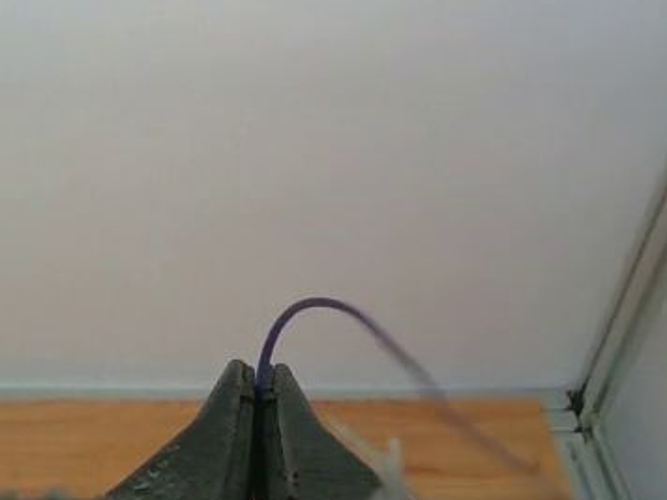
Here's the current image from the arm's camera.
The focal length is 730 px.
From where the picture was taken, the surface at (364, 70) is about 0.592 metres away.
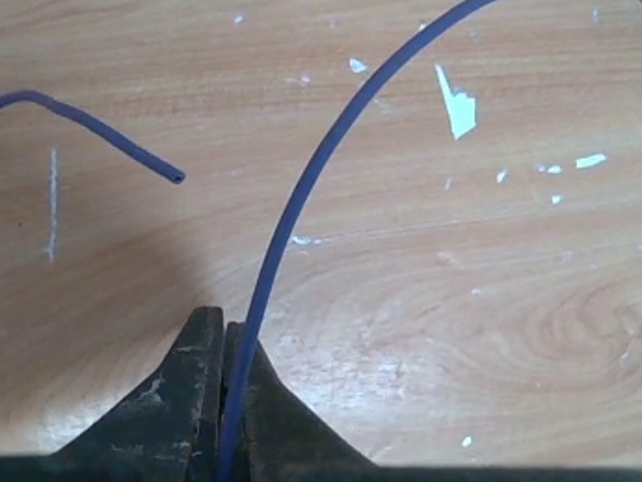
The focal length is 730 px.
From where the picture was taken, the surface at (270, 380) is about 0.108 metres away.
